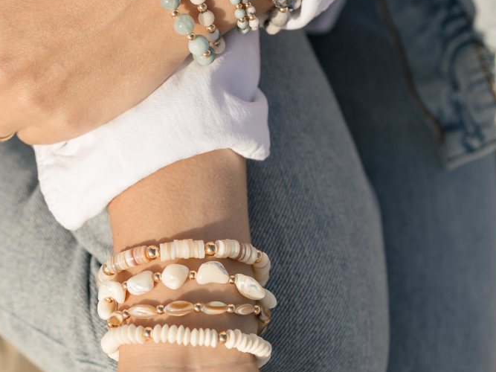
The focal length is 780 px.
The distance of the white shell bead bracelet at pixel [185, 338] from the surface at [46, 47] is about 12 centimetres.
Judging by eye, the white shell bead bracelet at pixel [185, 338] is 30 centimetres from the camera.
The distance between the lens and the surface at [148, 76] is 31 centimetres.
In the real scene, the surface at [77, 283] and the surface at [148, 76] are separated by 10 centimetres, point to point.
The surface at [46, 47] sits 30 centimetres from the camera.
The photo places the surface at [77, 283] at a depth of 36 centimetres.
